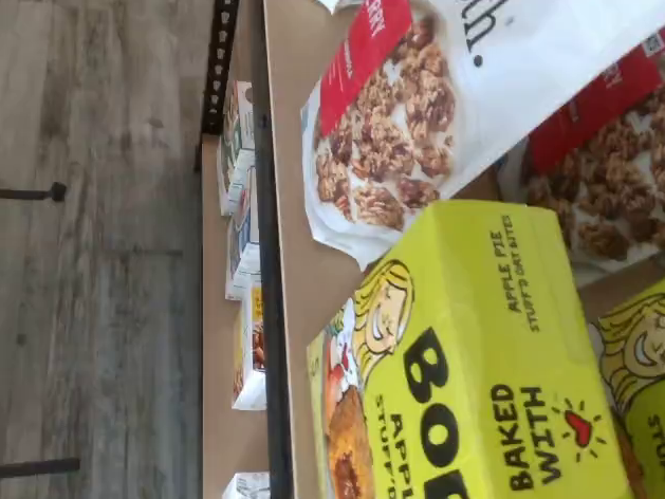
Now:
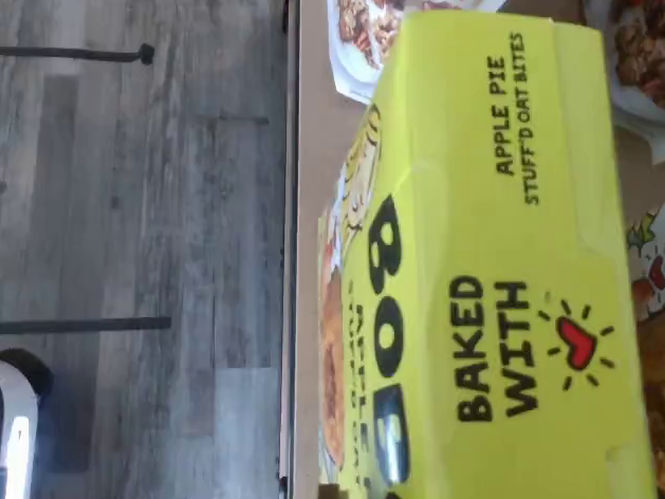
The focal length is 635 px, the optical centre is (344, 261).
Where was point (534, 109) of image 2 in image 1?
[525, 266]
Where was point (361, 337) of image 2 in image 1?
[400, 440]
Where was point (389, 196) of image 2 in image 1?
[429, 328]
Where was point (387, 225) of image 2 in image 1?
[430, 350]
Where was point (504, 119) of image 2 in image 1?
[508, 273]
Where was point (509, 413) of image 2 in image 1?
[544, 482]
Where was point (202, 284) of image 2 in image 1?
[114, 421]
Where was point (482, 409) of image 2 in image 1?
[526, 480]
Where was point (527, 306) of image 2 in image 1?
[543, 403]
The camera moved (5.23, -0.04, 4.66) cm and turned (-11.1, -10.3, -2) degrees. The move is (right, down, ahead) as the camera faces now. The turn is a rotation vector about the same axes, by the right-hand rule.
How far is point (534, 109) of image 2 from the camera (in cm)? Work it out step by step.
Same point in image 1: (525, 266)
Lens distortion: small
With the camera's turn undone = (525, 266) rotated by (11.1, 10.3, 2) degrees = (663, 146)
Shift in x = 663 - 534 = 129 px
Pixels from centre = 663 - 344 = 319 px
Depth = (focal length · move right - pixels from centre · move ahead) / shift = (635 · 5.23 - 319 · 4.66) / 129 = (3321.05 - 1486.54) / 129 = 1834.51 / 129 = 14.2 cm
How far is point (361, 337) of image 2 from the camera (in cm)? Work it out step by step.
Same point in image 1: (400, 440)
Lens distortion: small
With the camera's turn undone = (400, 440) rotated by (11.1, 10.3, 2) degrees = (510, 320)
Shift in x = 510 - 361 = 149 px
Pixels from centre = 510 - 344 = 166 px
Depth = (focal length · move right - pixels from centre · move ahead) / shift = (635 · 5.23 - 166 · 4.66) / 149 = (3321.05 - 773.56) / 149 = 2547.49 / 149 = 17.1 cm
